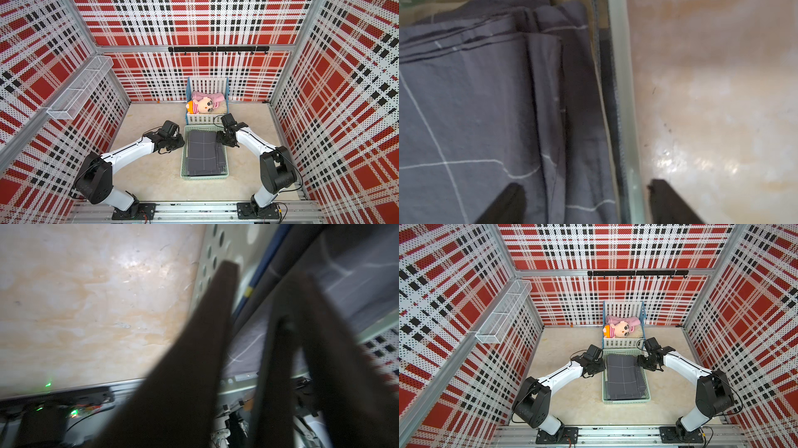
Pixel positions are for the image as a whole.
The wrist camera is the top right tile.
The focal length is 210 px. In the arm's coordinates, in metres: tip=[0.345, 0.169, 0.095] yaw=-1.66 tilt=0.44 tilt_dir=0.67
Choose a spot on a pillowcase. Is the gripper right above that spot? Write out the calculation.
Pillowcase: pixel (431, 122)
Going straight down, the gripper lands at: (614, 131)
Gap right in the image ≈ -0.102 m
Gap up in the image ≈ 0.021 m
Image right, in the arm's axes = (cos(yaw), sin(yaw)) = (cos(-1.66), sin(-1.66)) = (-0.089, -0.996)
Image up, in the arm's axes = (-sin(yaw), cos(yaw)) = (0.996, -0.089)
Move = gap right * image right + gap up * image up = -0.102 * (-0.089, -0.996) + 0.021 * (0.996, -0.089) = (0.030, 0.100) m
Target = tip + move = (0.345, 0.169) + (0.030, 0.100) = (0.375, 0.269) m
Length of the move = sqrt(0.030^2 + 0.100^2) = 0.104 m
Lined up (within 0.02 m)? 0.104 >= 0.02, so no
